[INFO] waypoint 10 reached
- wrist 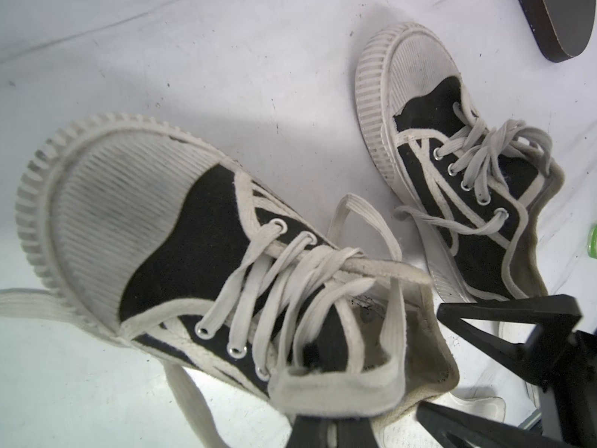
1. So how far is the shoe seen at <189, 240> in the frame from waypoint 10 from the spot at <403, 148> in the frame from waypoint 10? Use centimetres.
about 14.4 cm
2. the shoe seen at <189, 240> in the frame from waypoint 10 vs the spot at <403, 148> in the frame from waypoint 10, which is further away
the spot at <403, 148> in the frame from waypoint 10
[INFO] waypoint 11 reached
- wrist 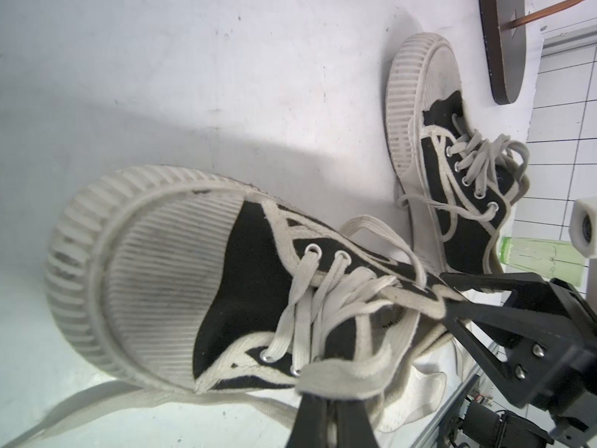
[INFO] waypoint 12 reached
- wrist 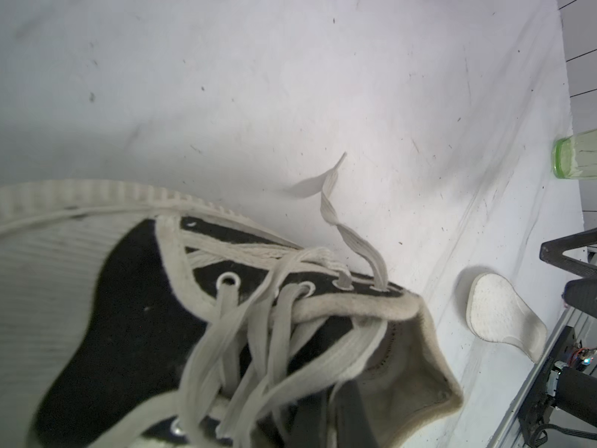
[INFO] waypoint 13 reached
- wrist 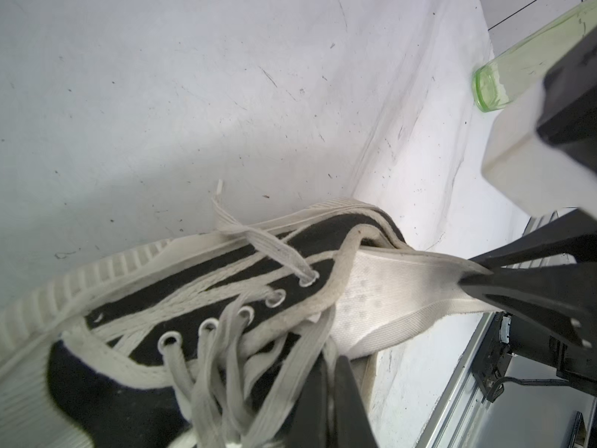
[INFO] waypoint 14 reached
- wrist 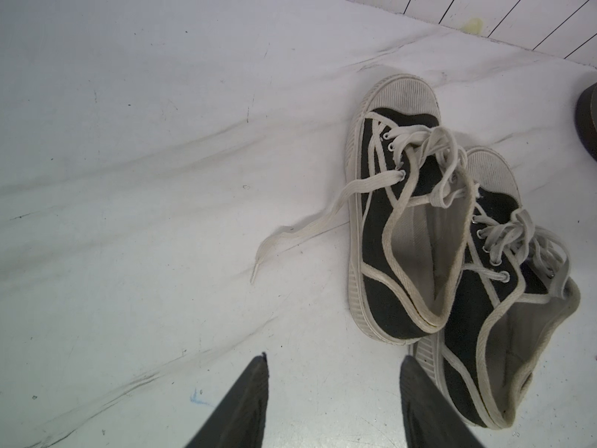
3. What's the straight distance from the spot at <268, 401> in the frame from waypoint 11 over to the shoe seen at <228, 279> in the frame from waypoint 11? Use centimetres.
about 11.7 cm
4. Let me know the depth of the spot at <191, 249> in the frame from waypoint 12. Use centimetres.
about 9.8 cm
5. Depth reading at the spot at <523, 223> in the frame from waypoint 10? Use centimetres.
about 15.0 cm
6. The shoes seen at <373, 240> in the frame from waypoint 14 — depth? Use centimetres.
about 19.1 cm
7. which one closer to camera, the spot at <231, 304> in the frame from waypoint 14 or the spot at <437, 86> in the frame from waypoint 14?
the spot at <231, 304> in the frame from waypoint 14
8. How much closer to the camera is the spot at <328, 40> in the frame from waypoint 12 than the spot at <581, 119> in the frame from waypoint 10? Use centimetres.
15.4 cm
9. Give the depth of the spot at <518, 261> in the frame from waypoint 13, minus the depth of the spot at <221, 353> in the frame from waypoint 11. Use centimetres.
2.5 cm
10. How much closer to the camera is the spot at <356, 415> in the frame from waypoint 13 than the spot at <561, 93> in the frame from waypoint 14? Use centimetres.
23.9 cm
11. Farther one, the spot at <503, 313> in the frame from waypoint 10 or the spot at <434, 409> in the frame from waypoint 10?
the spot at <503, 313> in the frame from waypoint 10
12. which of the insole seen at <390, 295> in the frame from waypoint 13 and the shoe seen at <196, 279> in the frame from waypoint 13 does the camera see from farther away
the insole
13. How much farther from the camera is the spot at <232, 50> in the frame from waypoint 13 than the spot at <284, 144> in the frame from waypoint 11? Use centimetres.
2.6 cm
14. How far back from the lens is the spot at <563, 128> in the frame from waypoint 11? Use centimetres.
about 55.5 cm
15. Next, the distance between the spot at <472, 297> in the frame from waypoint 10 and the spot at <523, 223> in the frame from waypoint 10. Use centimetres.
about 7.6 cm
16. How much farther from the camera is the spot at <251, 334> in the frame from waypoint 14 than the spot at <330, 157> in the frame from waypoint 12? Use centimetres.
4.3 cm
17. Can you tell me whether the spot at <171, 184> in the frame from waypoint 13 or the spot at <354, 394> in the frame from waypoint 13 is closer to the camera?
the spot at <354, 394> in the frame from waypoint 13
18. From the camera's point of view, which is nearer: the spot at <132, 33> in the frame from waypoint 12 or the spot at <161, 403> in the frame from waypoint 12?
the spot at <161, 403> in the frame from waypoint 12
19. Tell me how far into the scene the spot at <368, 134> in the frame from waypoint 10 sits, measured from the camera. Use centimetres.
about 17.7 cm
